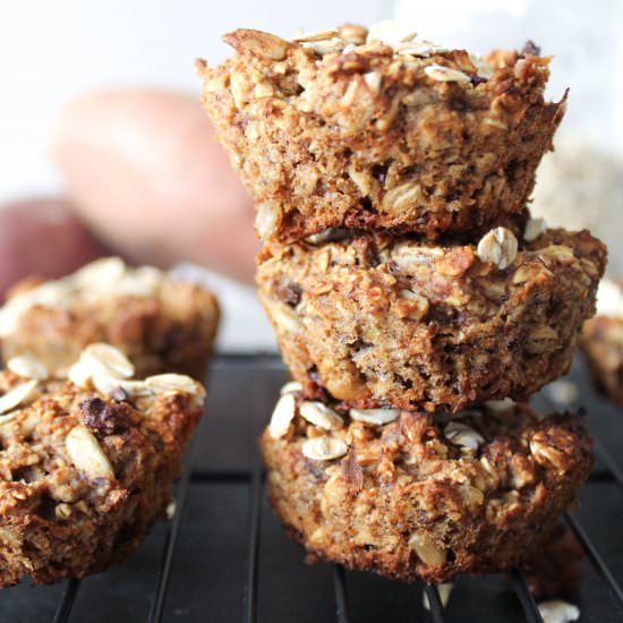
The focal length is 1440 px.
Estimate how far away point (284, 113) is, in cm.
26.1
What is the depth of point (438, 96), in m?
0.257
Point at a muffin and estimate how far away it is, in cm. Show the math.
Pixel: (378, 130)
Edge pixels: (212, 120), (548, 144)
Span in the image = √((548 - 212)² + (144 - 120)²) = 337 px
True span ≈ 6.2 cm
Depth = focal length · true span / span in the image = 1440 · 6.2 / 337 = 26.5 cm
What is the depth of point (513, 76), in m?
0.263
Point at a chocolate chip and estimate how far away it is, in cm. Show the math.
Pixel: (105, 416)
Edge pixels: (80, 410), (134, 421)
Span in the image = √((134 - 80)² + (421 - 410)²) = 55 px
True span ≈ 1.1 cm
Depth = focal length · true span / span in the image = 1440 · 1.1 / 55 = 28.8 cm
